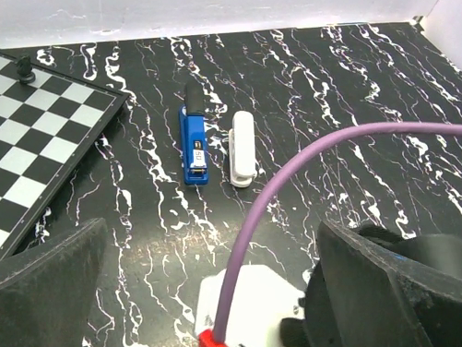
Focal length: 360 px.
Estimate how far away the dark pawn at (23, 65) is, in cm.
50.1
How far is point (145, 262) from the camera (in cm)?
42.4
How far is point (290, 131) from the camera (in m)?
0.589
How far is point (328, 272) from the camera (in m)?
0.136
